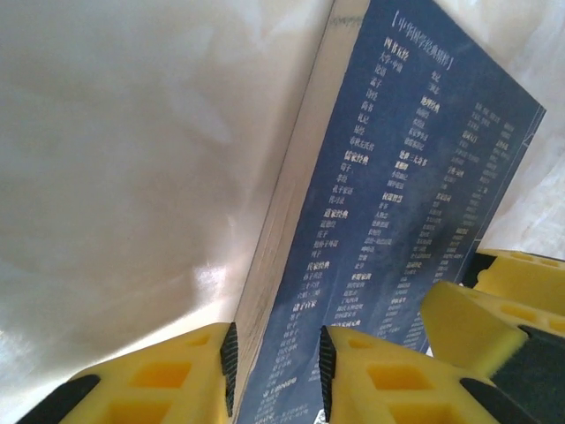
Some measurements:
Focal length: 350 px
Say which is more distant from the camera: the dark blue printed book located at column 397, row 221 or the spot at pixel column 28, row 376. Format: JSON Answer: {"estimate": "dark blue printed book located at column 397, row 221"}
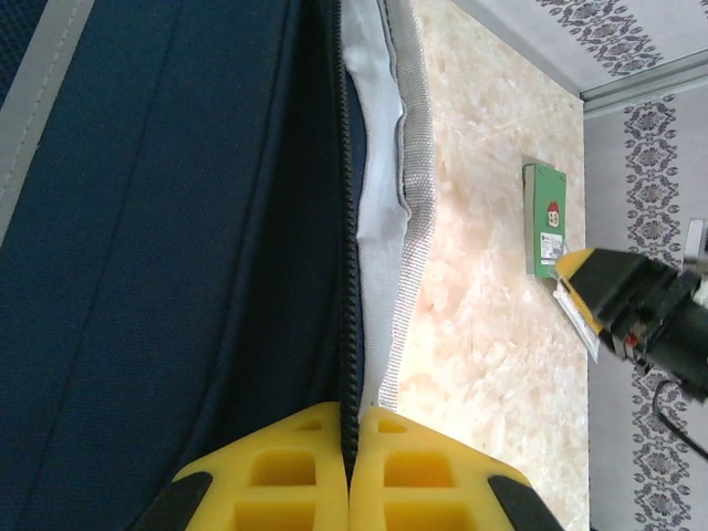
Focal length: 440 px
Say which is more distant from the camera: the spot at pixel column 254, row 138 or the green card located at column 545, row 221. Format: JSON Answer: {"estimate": "green card located at column 545, row 221"}
